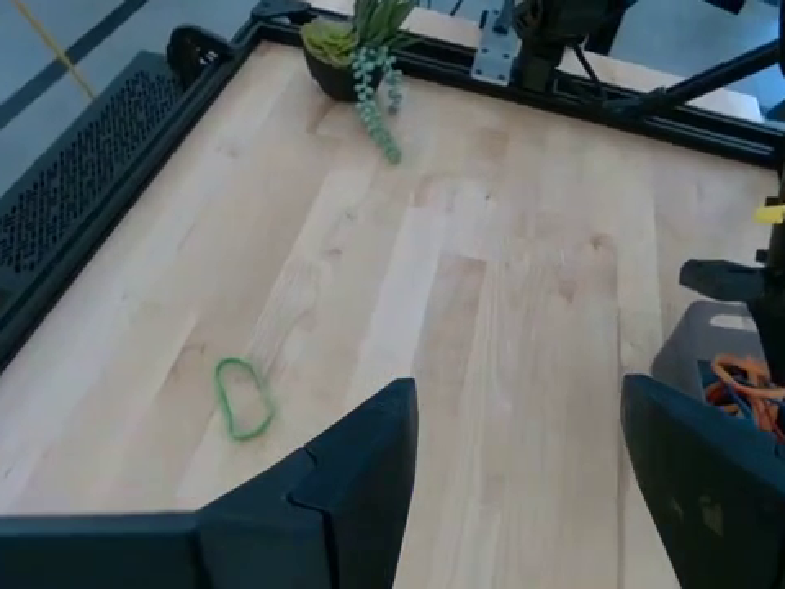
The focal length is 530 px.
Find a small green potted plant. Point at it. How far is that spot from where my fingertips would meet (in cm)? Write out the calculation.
Where the fingertips would meet: at (515, 392), depth: about 11.0 cm
Small green potted plant: at (349, 48), depth: about 59.7 cm
Ahead = object depth - fingertip depth = 59.7 - 11.0 = 48.7 cm
Right of the fingertips: about -14.3 cm
Down from the fingertips: about -30.4 cm
Straight-line distance = sqrt(ahead^2 + right^2 + down^2) = sqrt(48.7^2 + (-14.3)^2 + (-30.4)^2) = 59.2 cm
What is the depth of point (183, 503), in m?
0.368
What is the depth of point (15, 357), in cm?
40.3
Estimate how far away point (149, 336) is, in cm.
43.2
